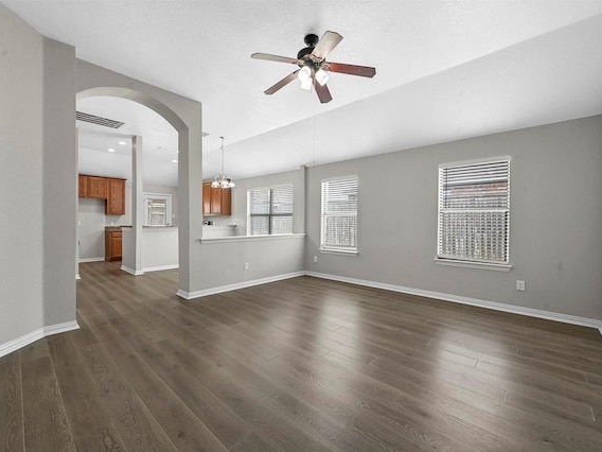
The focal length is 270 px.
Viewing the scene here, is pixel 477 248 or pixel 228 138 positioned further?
pixel 228 138

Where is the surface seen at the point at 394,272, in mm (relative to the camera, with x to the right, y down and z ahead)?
(1596, 789, 4720)

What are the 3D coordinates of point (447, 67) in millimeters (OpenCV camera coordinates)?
(1522, -1646, 2886)

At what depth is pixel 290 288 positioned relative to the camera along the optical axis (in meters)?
4.71

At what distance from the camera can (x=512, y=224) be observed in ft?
12.0

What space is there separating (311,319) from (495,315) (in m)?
2.31

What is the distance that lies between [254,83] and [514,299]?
426 cm

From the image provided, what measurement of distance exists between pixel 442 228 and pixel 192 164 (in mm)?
3872

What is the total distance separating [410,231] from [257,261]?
2.67 metres

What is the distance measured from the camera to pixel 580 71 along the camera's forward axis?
8.82 ft

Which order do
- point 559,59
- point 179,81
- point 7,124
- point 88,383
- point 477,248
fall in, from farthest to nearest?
point 477,248
point 179,81
point 559,59
point 7,124
point 88,383

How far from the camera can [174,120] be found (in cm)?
373

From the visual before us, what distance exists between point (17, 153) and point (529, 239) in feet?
18.1

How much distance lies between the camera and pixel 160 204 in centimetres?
893

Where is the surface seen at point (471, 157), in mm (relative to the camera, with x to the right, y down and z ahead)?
(2427, -976, 3979)

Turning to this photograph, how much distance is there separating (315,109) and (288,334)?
3.15 metres

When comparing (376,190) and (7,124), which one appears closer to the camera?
(7,124)

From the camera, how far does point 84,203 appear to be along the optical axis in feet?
24.2

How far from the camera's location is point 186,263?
12.9 feet

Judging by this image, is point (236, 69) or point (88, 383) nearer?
point (88, 383)

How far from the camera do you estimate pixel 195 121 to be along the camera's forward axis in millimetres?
3844

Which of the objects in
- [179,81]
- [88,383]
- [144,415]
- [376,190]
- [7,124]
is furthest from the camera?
[376,190]

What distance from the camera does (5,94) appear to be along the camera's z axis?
7.13ft
